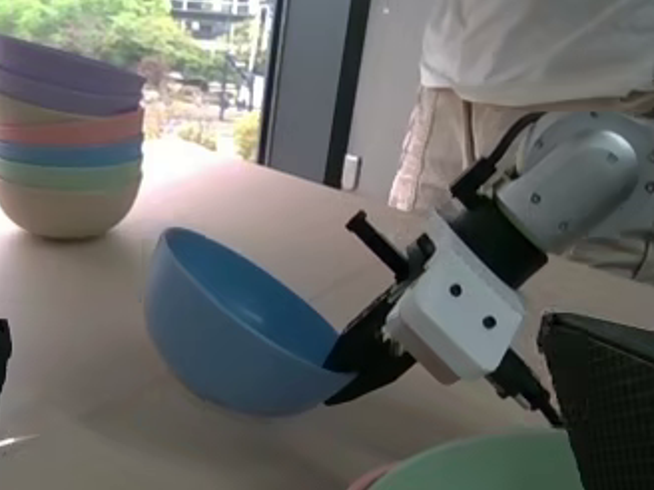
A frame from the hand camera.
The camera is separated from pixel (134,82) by 62 centimetres.
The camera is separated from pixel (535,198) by 37 centimetres.
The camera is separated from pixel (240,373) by 37 centimetres.
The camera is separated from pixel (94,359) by 46 centimetres.
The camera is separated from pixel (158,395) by 44 centimetres.
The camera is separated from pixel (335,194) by 89 centimetres.
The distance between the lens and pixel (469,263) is 35 centimetres.
